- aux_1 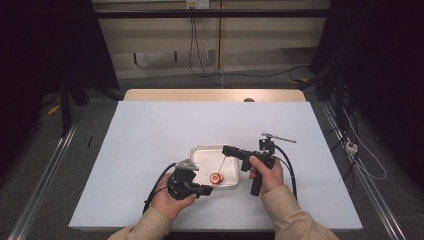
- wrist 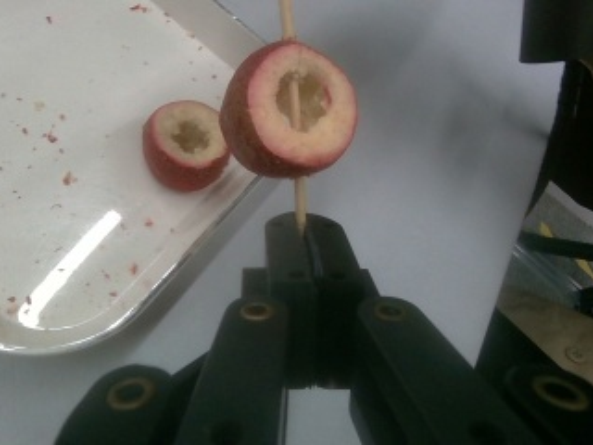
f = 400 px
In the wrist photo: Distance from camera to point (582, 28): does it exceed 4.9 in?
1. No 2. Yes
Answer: 2
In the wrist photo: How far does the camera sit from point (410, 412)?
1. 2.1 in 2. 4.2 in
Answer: 1
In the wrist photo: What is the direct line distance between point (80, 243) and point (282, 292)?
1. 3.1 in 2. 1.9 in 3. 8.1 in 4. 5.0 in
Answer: 1
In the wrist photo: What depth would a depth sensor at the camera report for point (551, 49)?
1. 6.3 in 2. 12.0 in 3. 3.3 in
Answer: 1
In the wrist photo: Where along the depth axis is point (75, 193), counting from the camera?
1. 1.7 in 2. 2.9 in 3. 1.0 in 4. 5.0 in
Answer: 4
